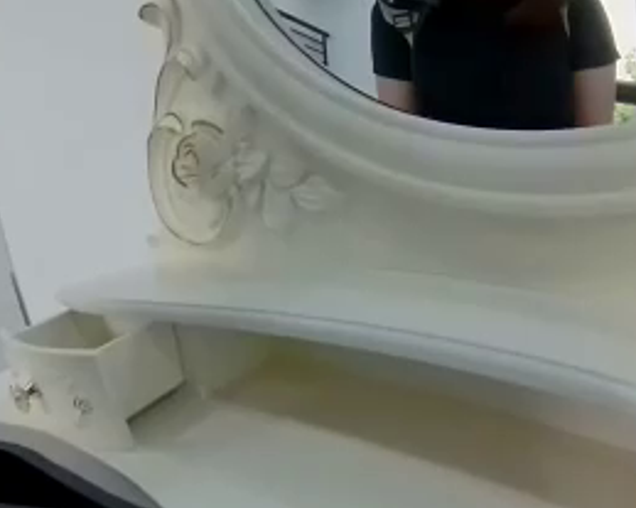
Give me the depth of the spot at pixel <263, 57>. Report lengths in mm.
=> Roughly 287 mm
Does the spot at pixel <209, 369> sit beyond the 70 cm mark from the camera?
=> No
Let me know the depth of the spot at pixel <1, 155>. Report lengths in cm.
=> Roughly 69.8 cm
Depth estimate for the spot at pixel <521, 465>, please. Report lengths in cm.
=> Roughly 18.9 cm
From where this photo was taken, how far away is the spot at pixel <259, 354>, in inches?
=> Roughly 12.6 in
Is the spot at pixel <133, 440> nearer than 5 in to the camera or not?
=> No
